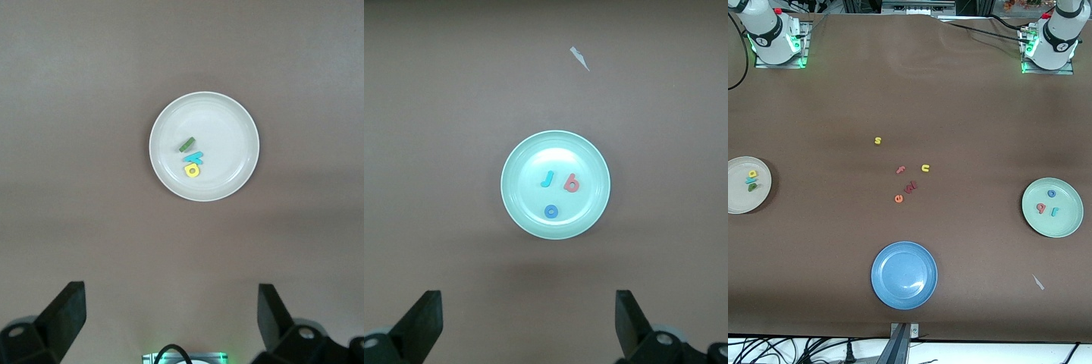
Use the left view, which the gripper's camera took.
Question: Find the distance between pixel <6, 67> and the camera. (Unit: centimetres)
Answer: 52.6 centimeters.

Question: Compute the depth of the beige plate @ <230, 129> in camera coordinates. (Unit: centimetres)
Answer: 53.5 centimeters.

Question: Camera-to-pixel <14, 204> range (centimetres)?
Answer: 59.1 centimeters.

